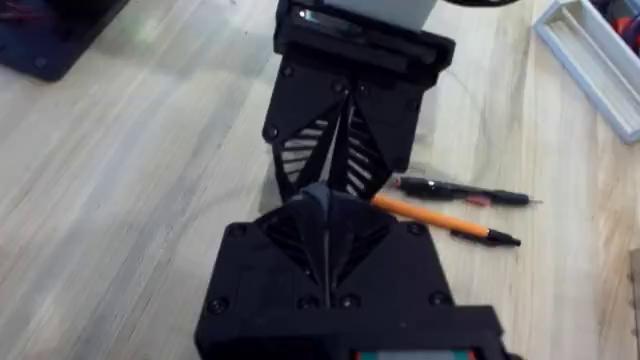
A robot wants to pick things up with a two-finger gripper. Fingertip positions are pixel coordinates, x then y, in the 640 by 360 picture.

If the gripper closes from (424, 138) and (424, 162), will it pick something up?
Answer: No

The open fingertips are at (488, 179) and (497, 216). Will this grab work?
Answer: Yes

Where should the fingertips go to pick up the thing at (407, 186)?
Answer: [[439, 176], [445, 207]]

